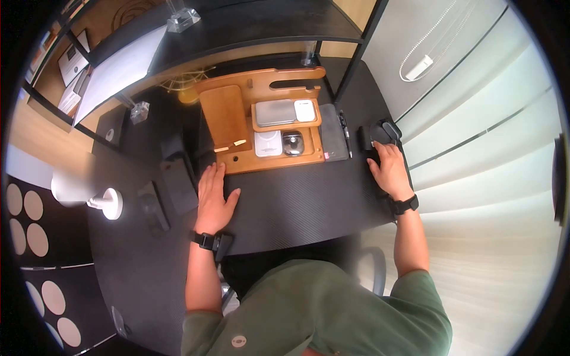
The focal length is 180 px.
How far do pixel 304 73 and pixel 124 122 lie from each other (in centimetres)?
67.1

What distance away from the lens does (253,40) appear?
0.839ft

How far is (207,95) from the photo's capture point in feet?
1.05

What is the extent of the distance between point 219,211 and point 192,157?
0.607 feet

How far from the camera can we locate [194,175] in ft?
1.42

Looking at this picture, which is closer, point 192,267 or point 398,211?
point 192,267

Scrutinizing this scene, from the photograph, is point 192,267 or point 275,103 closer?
point 192,267

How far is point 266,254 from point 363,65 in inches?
30.18

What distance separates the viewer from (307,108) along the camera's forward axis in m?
0.40

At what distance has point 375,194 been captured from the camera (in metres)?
0.46

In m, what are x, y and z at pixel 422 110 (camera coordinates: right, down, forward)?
(0.392, -0.202, 0.396)

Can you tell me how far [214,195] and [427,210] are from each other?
1.777 feet

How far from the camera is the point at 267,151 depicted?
1.456 feet

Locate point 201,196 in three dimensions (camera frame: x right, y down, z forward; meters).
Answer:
(-0.204, 0.041, 0.404)

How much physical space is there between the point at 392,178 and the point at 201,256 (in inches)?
18.21

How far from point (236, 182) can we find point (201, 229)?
0.16m

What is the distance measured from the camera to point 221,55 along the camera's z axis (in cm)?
50.8

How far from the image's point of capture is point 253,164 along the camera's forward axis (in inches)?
17.57

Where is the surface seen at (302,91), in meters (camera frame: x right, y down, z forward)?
(0.036, -0.214, 0.410)

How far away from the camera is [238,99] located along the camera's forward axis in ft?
1.12
